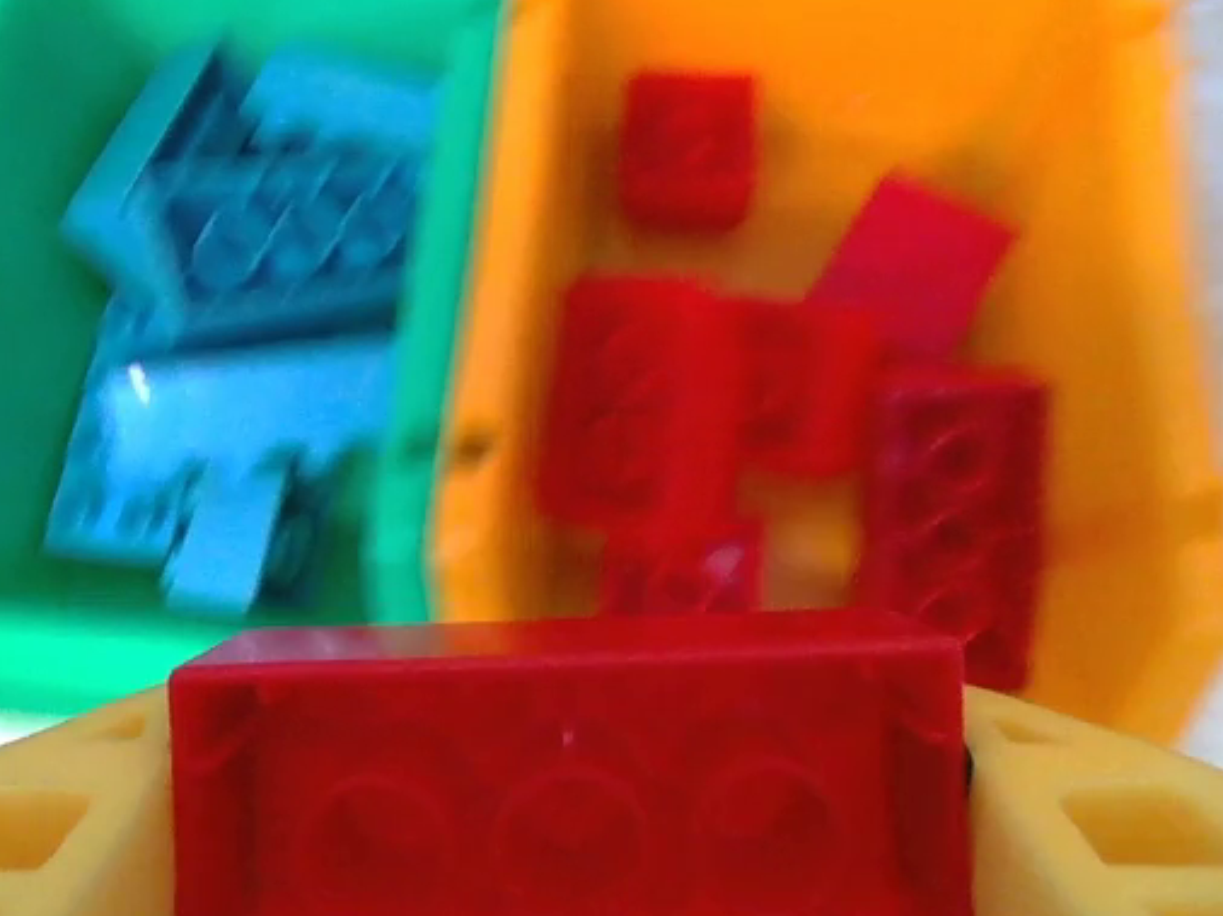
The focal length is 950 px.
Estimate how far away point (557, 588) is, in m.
0.200
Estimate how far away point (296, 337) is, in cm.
20.6
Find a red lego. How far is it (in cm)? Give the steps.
Pixel: (571, 781)
Edges: (172, 779), (963, 779)
Apparent size = 963 - 172 = 791 px
Actual size: about 5.8 cm
Depth = focal length * actual size / apparent size = 950 * 5.8 / 791 = 7.0 cm
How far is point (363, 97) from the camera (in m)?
0.234
